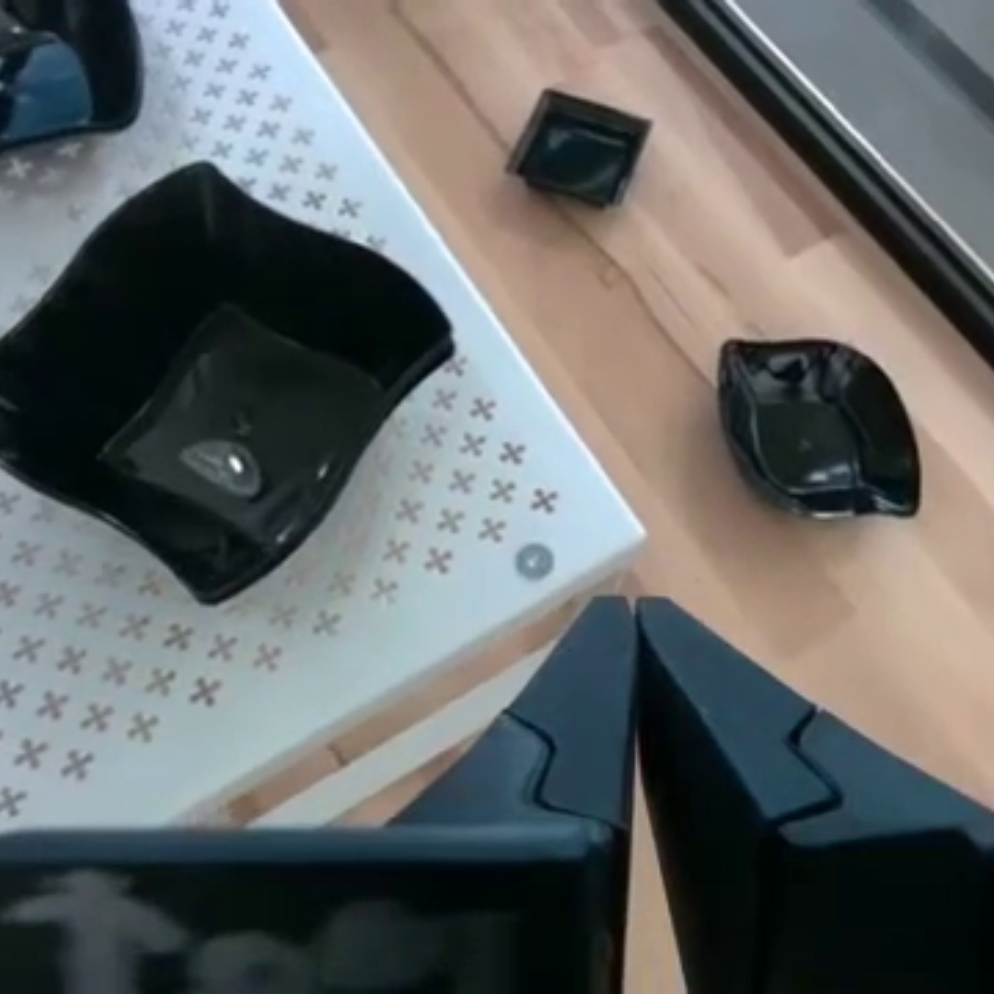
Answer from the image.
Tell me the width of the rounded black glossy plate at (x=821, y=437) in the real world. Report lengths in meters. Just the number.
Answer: 0.08
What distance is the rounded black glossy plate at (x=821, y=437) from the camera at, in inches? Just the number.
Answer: 16
